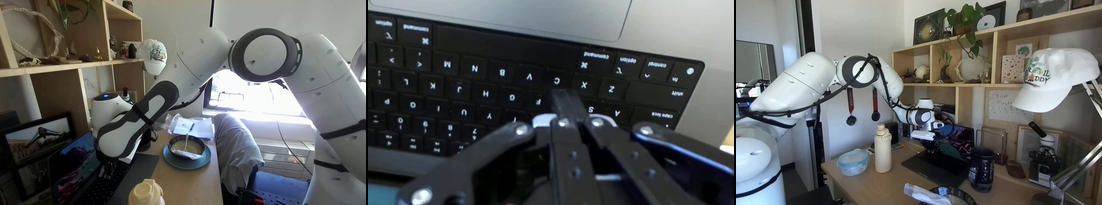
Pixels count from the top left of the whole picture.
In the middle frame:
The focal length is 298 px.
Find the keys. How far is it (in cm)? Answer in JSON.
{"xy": [459, 89], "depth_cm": 21.4}
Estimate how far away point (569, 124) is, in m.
0.126
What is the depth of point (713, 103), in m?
0.208
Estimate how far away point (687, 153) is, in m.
0.105
